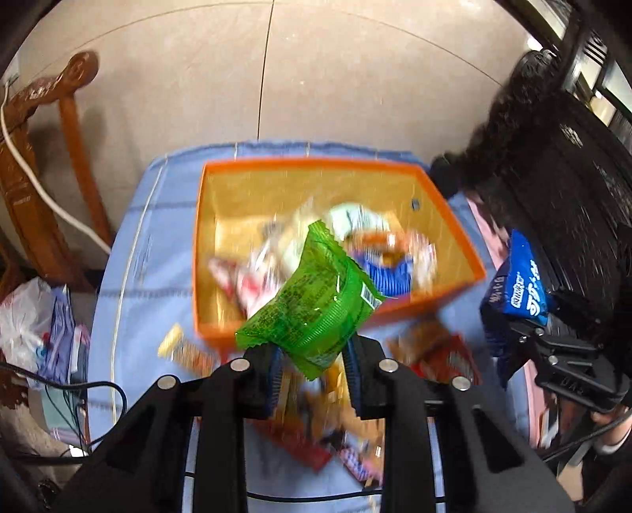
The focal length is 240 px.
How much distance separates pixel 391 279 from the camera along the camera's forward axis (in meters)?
0.291

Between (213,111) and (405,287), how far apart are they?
44.9cm

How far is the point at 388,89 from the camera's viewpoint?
370 millimetres

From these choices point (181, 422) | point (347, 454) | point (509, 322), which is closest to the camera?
point (181, 422)

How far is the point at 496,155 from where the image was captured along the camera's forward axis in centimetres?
40.5

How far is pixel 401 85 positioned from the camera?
36.0 centimetres

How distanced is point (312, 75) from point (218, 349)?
17.57 inches

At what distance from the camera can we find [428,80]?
34.4 centimetres

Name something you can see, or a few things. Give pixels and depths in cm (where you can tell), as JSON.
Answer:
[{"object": "blue tablecloth", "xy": [138, 268], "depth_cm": 29.3}, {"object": "green snack packet", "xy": [312, 312], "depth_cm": 9.3}, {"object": "wooden chair", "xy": [25, 204]}, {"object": "orange box", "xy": [340, 170], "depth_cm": 33.7}, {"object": "plastic bag", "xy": [28, 316]}]

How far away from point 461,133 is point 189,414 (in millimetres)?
670

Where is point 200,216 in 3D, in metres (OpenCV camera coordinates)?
(-0.119, -0.045, 0.233)

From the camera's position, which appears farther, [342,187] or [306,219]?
[342,187]

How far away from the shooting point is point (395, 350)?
11.45 inches

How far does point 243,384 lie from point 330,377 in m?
0.192

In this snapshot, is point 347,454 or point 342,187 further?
point 342,187

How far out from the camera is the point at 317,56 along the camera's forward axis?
30.8 cm

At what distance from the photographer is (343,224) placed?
355 millimetres

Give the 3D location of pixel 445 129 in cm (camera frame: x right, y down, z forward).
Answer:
(30.9, -30.6, 44.6)
